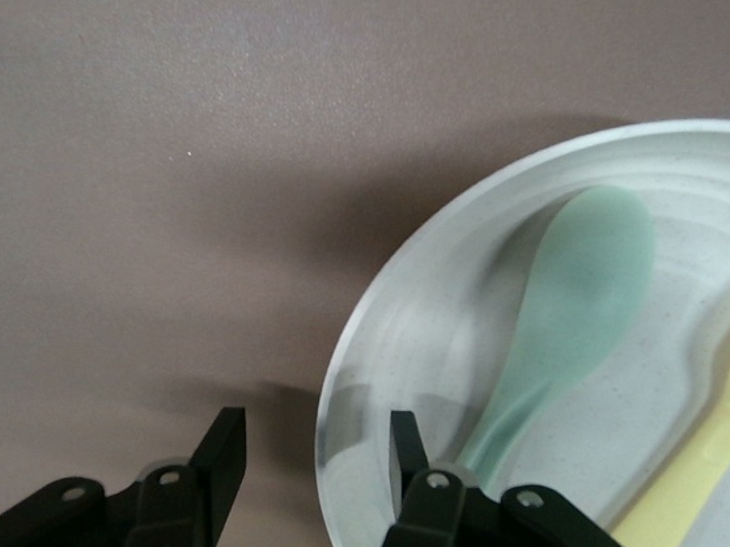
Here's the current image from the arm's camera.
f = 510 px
Query: is the plate near (x=436, y=300) closer than 3 inches to the camera
Result: no
Query: Estimate the real-world distance between the spot at pixel (x=293, y=384) and the spot at pixel (x=71, y=420). I need it in inches. A rough figure will do. Just the number.
Result: 3
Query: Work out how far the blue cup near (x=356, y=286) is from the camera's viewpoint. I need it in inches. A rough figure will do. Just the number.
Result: not in view
Query: Distance of the spot at pixel (x=643, y=52) from the lens in inches? A rough figure will do. Just the number.
Result: 6
Query: Locate a spoon and estimate the distance from the camera (inches).
Result: (x=567, y=325), 6 inches
